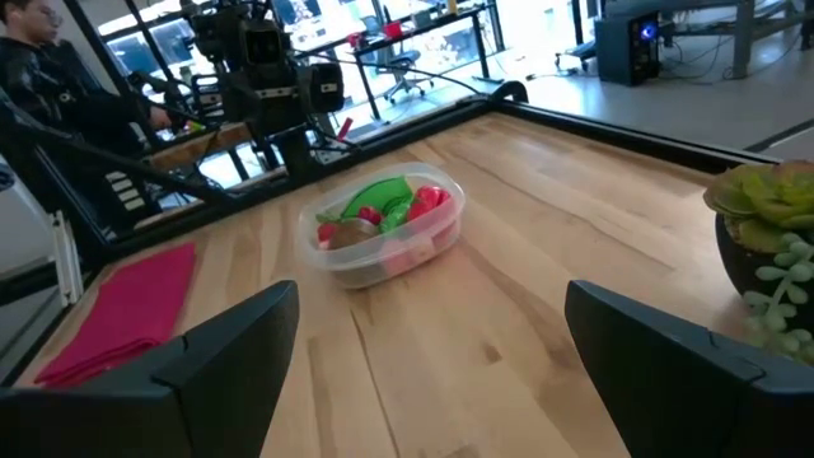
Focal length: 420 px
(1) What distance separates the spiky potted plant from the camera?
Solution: It's about 8.8 inches away.
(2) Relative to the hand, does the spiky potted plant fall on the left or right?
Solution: Right, judging by the image.
